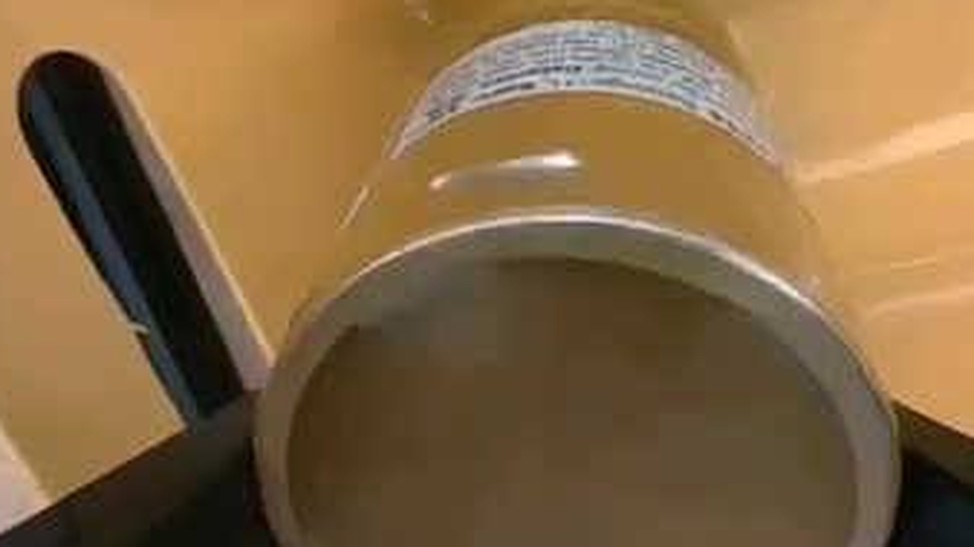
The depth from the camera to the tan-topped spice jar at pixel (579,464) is 0.089m.
